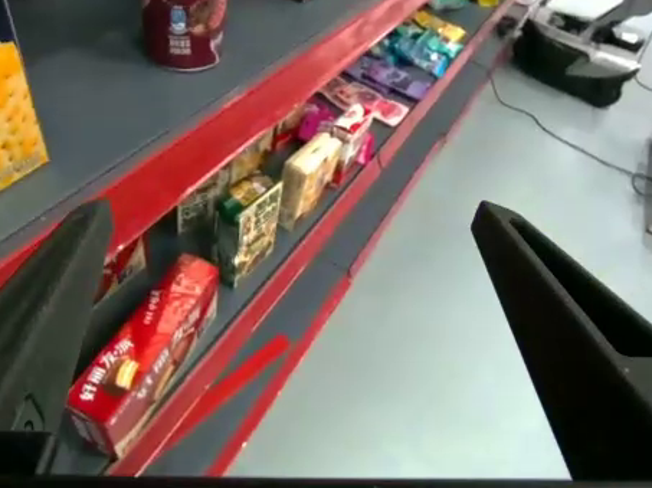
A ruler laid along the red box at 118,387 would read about 0.237 meters.
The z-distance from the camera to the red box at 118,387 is 0.490 meters.
